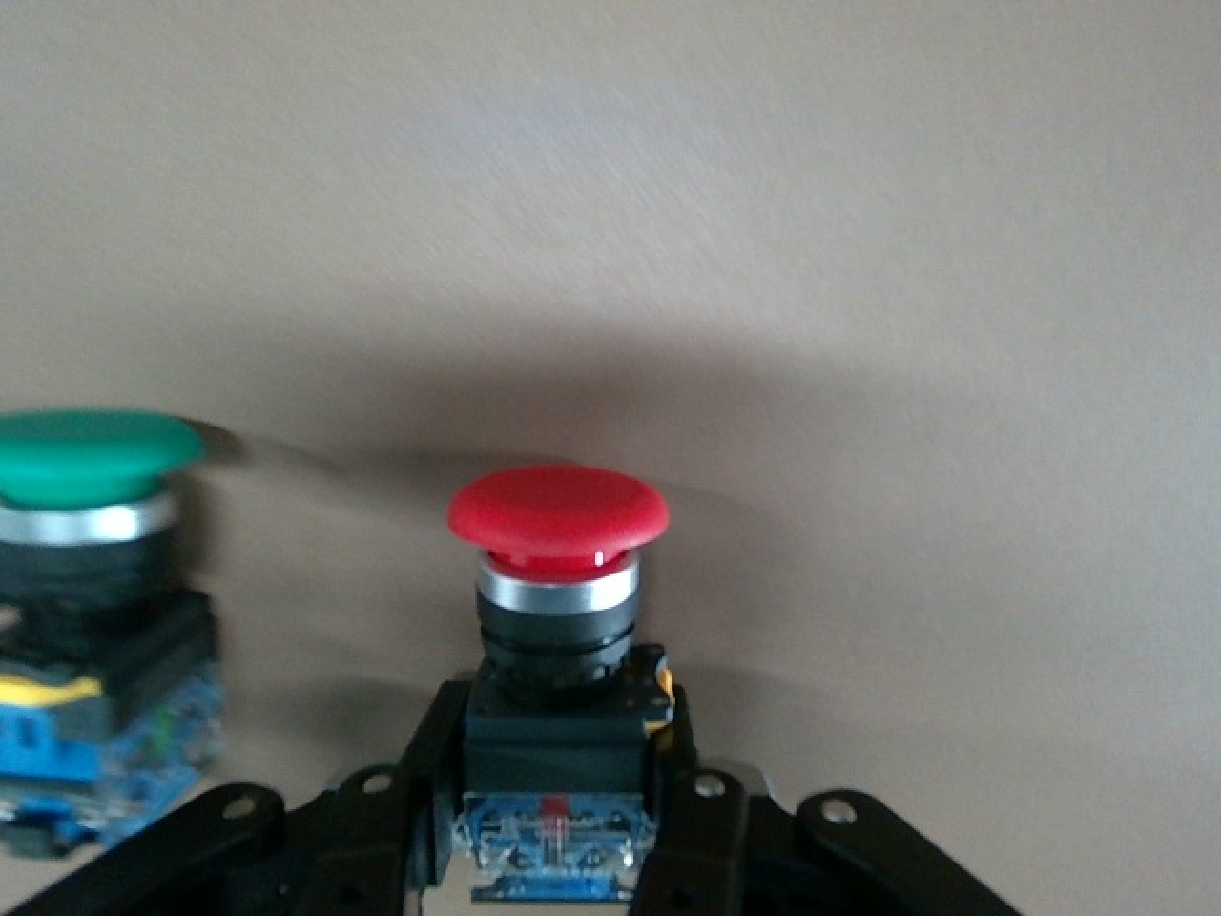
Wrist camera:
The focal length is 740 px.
Suppose this picture is shown in a mirrored, selfie-style preview. Does the green-capped button at (65, 458) appear on the left or right side of the red button at (548, 520)?

right

If this photo were rotated 90 degrees counterclockwise, would the red button at (548, 520) end up above or below the green-capped button at (65, 458)?

above

